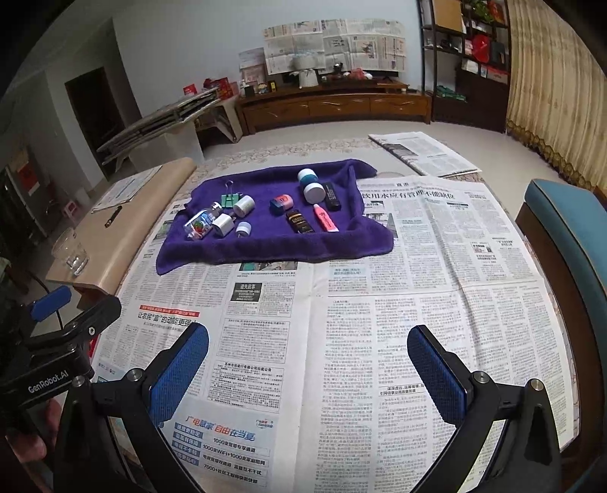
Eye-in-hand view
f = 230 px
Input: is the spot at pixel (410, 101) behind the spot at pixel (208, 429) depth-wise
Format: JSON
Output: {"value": true}
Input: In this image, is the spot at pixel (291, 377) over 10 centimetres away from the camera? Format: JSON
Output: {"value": true}
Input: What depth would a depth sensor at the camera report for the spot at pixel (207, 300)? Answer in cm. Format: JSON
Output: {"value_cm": 31.0}
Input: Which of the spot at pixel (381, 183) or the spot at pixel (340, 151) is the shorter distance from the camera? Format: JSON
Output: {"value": "spot at pixel (381, 183)"}
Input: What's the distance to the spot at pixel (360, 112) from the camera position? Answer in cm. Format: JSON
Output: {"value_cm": 180.5}
